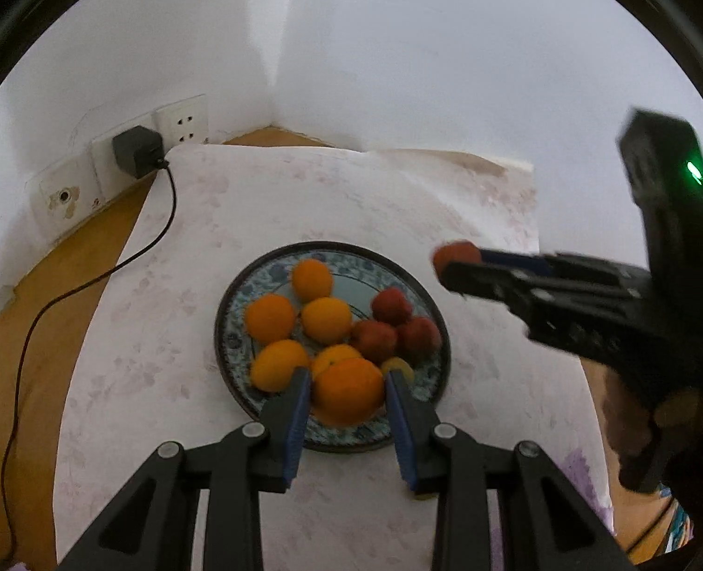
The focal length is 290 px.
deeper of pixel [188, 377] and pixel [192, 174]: pixel [192, 174]
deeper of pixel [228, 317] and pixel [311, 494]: pixel [228, 317]
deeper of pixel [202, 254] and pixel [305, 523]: pixel [202, 254]
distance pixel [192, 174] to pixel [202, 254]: 113 millimeters
